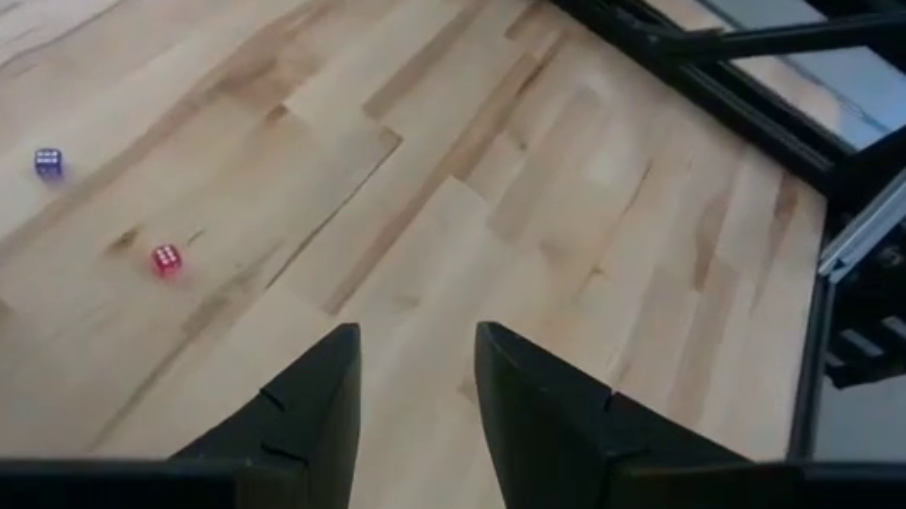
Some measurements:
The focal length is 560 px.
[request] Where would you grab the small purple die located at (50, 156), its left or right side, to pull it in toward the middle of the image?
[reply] right
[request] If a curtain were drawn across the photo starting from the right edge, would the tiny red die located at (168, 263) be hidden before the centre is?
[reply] no
